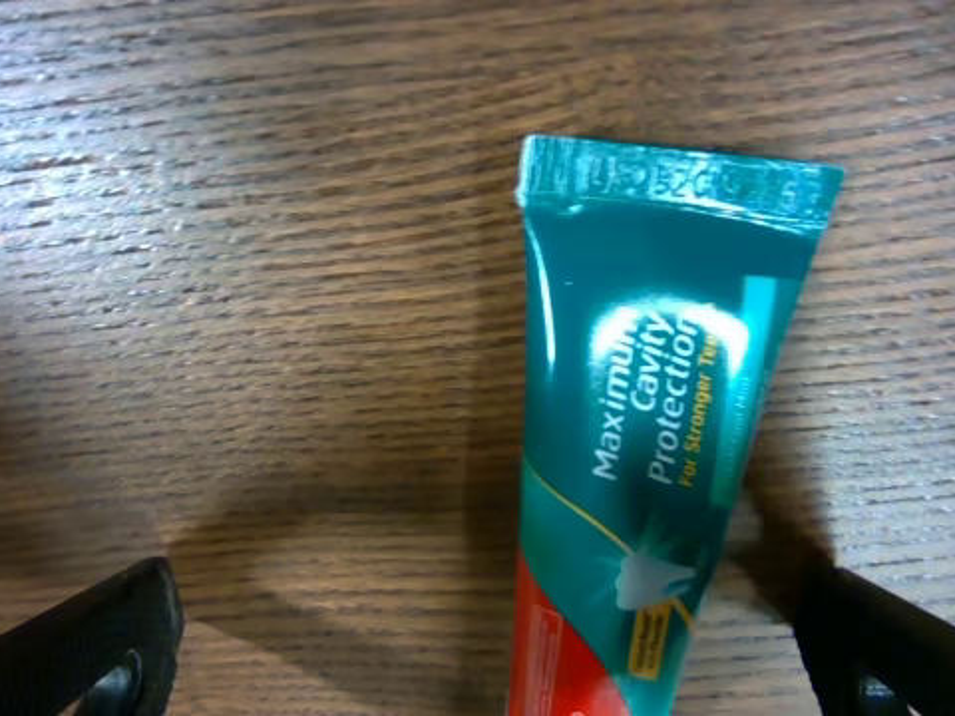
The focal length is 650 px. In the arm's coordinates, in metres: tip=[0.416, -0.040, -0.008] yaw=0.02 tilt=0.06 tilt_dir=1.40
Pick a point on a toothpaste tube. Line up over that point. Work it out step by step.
Toothpaste tube: pixel (675, 231)
Going straight down, the gripper lands at: (501, 592)
Gap right in the picture: about 0.018 m
Gap up in the picture: about 0.054 m
Picture right, in the arm's axes = (cos(yaw), sin(yaw)) = (cos(0.02), sin(0.02)) = (1.000, 0.020)
Picture up, in the arm's axes = (-sin(yaw), cos(yaw)) = (-0.020, 1.000)
Move = gap right * picture right + gap up * picture up = 0.018 * (1.000, 0.020) + 0.054 * (-0.020, 1.000) = (0.017, 0.054) m
Goal = tip + move = (0.416, -0.040) + (0.017, 0.054) = (0.433, 0.014) m
Distance to move = sqrt(0.017^2 + 0.054^2) = 0.057 m
Lined up to begin with (within 0.02 m)? 0.057 >= 0.02, so no
